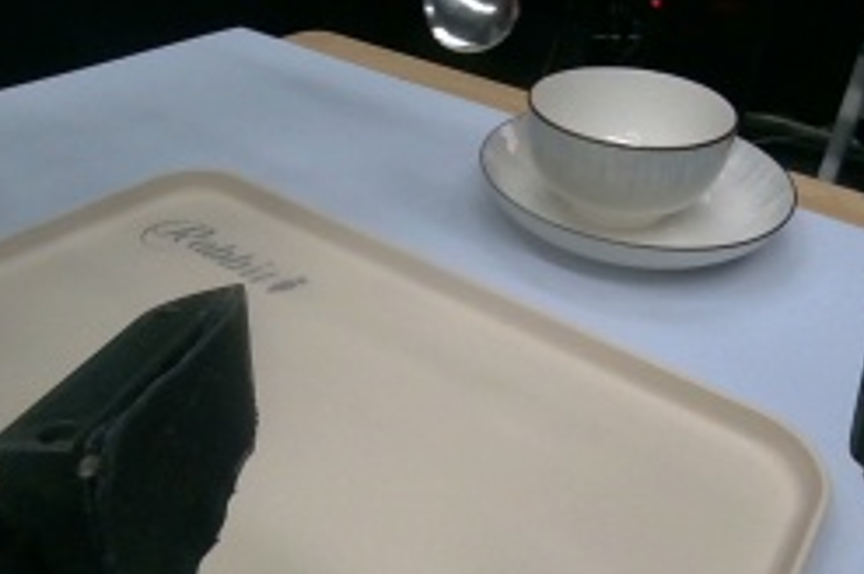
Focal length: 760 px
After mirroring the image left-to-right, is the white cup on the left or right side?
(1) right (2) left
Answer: 2
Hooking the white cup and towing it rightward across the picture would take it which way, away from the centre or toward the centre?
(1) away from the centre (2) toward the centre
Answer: 1
